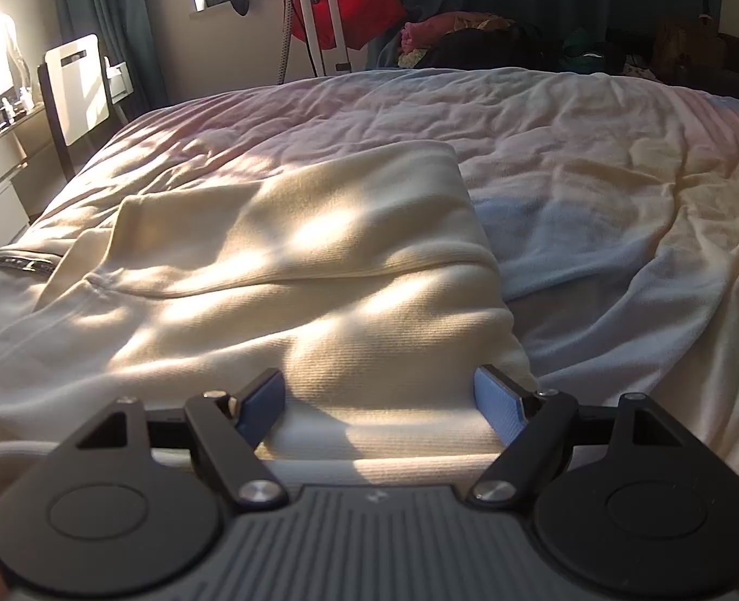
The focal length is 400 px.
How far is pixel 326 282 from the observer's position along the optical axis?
0.205 m

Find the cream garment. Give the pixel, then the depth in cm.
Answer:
[318, 248], 21.7 cm

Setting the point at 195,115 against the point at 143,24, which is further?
the point at 143,24

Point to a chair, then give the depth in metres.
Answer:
(78, 87), 0.963 metres

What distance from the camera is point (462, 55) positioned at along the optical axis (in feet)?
2.970

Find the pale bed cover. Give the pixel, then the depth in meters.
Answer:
[615, 189], 0.307 meters

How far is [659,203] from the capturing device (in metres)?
0.292

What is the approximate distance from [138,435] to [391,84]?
0.575 metres

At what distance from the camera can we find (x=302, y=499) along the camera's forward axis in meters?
0.057

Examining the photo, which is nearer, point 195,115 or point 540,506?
point 540,506

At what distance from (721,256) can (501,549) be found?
316 millimetres

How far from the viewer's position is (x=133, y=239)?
256 millimetres

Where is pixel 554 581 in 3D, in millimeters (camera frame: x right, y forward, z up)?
(23, 38, -36)

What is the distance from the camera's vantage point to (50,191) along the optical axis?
1.180 metres

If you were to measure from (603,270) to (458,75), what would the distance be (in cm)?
45.0

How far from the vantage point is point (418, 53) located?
112.0cm

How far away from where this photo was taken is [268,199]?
27.4 cm

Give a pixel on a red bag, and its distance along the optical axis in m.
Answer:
(366, 7), 1.026 m

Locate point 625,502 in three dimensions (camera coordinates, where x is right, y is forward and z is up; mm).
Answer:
(40, 48, -33)

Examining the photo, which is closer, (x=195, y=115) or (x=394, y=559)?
(x=394, y=559)

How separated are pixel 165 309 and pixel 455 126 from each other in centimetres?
36.3
